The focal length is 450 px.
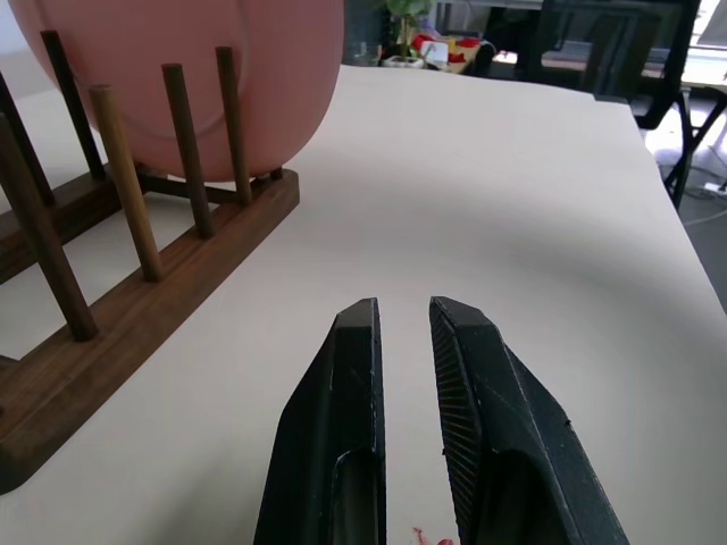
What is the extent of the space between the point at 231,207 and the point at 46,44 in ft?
0.407

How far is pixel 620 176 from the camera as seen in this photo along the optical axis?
0.354 m

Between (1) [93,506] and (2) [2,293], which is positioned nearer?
(1) [93,506]

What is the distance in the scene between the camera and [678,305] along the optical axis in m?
0.225

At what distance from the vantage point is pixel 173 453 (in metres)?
0.146

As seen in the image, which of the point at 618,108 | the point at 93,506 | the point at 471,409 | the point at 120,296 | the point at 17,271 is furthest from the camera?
the point at 618,108

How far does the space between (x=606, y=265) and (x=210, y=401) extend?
8.54 inches

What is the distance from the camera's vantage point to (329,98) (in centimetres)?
24.3

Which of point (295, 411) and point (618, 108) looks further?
point (618, 108)

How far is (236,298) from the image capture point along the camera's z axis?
0.699 feet

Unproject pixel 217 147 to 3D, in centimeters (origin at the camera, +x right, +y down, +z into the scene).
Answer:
(-8.0, -7.0, 24.3)

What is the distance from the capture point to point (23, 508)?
13.0 centimetres

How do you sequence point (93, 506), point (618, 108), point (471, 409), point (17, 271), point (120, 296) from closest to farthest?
point (471, 409) → point (93, 506) → point (120, 296) → point (17, 271) → point (618, 108)

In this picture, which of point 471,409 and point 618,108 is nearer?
point 471,409

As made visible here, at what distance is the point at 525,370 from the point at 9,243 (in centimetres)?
25.0

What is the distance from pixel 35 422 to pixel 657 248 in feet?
1.032

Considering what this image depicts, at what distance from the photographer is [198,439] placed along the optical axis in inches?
5.92

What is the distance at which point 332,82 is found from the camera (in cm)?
23.4

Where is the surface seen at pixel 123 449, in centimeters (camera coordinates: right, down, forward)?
(-8.0, 5.8, 14.6)

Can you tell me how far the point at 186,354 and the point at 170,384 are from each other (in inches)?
0.60

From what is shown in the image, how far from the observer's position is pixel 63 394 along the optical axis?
5.64 inches

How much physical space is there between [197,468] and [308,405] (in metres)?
0.096

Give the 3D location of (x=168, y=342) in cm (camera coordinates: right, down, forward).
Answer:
(-8.2, 2.8, 18.7)
